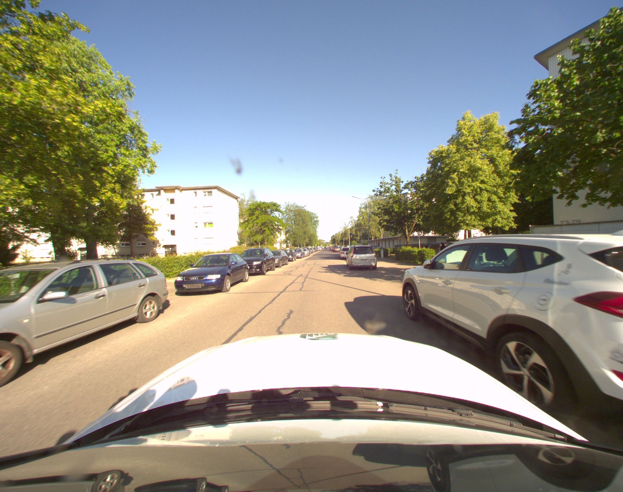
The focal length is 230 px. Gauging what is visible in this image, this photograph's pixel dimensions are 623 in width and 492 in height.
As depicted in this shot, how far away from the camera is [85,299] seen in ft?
12.6

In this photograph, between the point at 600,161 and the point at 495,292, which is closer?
the point at 495,292

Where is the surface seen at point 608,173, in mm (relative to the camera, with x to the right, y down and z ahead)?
(7231, -1728, 5751)

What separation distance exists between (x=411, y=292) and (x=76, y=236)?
2353 cm

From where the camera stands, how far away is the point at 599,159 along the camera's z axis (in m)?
5.65

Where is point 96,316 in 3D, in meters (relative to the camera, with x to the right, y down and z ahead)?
(-3.75, 1.21, 4.00)

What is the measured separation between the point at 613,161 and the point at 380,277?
771 centimetres

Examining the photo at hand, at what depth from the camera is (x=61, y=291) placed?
3.37m

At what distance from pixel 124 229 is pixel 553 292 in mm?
44623

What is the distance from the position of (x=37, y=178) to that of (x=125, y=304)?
6.36 m

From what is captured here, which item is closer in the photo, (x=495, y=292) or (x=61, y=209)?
(x=495, y=292)

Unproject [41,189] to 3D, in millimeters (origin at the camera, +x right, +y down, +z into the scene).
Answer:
(-10265, -2041, 8718)

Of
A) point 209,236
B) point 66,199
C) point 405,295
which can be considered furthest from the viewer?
point 209,236

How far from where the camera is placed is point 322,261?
25.0 metres

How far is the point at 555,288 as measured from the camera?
77.7 inches

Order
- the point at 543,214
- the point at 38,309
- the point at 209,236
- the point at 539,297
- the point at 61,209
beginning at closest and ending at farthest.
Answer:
the point at 539,297
the point at 38,309
the point at 61,209
the point at 543,214
the point at 209,236

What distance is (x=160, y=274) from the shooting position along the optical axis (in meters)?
5.70

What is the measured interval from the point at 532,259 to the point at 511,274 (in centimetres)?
24

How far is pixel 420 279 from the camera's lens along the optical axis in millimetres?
4340

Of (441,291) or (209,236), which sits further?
(209,236)

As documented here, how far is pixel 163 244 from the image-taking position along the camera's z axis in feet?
128

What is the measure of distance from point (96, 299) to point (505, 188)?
37.1 ft

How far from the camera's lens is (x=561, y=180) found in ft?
22.6
